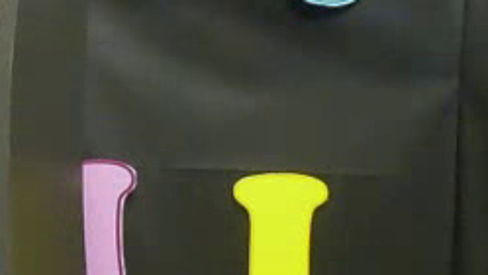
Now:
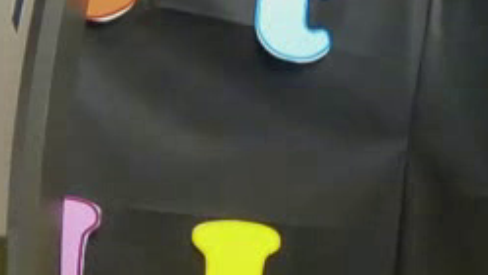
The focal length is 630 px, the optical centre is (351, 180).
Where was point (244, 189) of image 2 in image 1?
[286, 140]
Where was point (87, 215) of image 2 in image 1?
[120, 177]
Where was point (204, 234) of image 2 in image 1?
[247, 189]
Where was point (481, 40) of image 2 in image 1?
out of view
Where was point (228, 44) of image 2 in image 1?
out of view
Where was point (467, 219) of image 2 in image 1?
out of view
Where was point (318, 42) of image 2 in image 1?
out of view
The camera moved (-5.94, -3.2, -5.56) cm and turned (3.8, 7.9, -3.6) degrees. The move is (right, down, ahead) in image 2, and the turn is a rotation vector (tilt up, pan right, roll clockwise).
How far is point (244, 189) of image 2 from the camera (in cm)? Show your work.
In image 1: (286, 140)
Lens distortion: too large to triangulate
Depth by eye ≈ 102.1 cm
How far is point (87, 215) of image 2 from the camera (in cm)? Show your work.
In image 1: (120, 177)
Lens distortion: too large to triangulate
Depth by eye ≈ 89.8 cm
